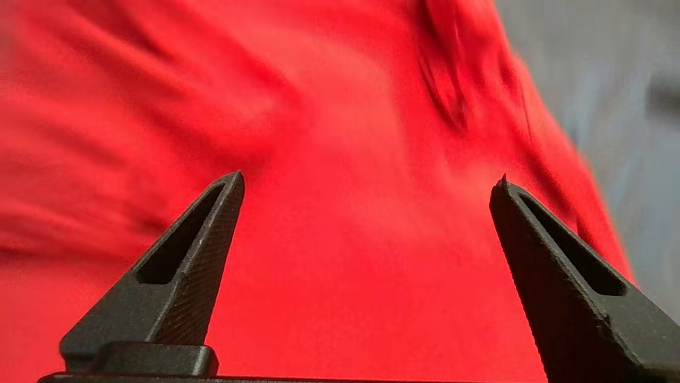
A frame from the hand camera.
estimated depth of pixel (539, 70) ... 0.361 metres.
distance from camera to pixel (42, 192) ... 0.144 metres.
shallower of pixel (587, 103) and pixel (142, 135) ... Pixel (142, 135).
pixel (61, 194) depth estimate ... 0.148 metres.
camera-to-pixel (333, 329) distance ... 0.187 metres.
